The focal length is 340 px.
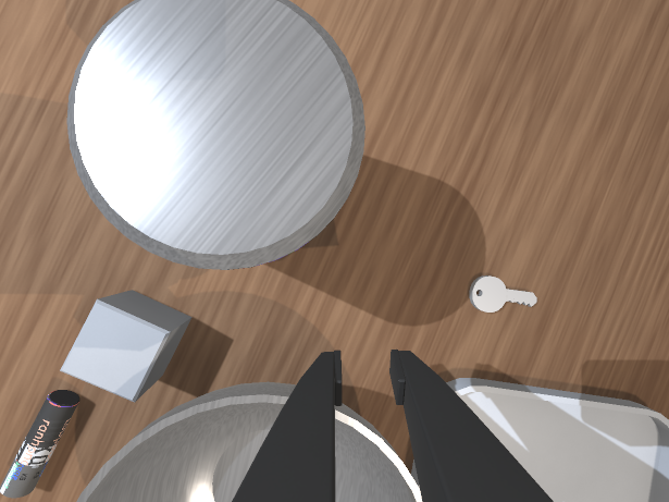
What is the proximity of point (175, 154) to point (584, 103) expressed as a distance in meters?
0.244

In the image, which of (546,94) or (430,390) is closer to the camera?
(430,390)

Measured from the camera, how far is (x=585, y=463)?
0.213 metres

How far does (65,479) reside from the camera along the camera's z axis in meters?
0.183

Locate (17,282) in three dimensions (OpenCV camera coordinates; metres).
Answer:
(-0.166, 0.017, 0.179)

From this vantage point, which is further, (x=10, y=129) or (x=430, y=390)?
(x=10, y=129)

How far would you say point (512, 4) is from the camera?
0.207 metres

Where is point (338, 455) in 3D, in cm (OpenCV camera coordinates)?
(0.3, 11.3, 19.1)

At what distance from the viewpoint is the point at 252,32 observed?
0.083 m

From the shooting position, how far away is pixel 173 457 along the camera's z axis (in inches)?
6.84

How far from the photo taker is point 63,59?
0.179m

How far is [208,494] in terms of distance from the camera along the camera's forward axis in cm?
18.7

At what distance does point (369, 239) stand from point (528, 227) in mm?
99

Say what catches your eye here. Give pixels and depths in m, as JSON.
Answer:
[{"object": "block", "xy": [126, 343], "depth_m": 0.152}, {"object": "key", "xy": [496, 294], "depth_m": 0.204}, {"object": "battery", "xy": [39, 443], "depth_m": 0.168}, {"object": "can", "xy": [215, 125], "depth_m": 0.083}]

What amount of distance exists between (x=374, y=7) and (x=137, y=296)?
20.9 cm

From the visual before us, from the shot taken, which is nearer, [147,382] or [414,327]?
[147,382]

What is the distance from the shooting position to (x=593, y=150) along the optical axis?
0.214 metres

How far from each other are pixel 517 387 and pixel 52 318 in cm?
26.3
